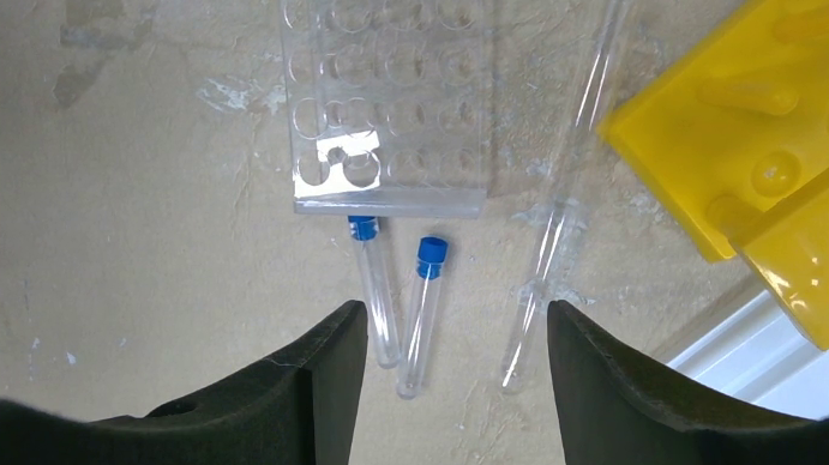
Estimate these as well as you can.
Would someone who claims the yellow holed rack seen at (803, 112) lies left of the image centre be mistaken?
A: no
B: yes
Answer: B
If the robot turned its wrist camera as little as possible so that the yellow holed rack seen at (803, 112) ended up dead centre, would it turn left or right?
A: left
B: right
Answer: B
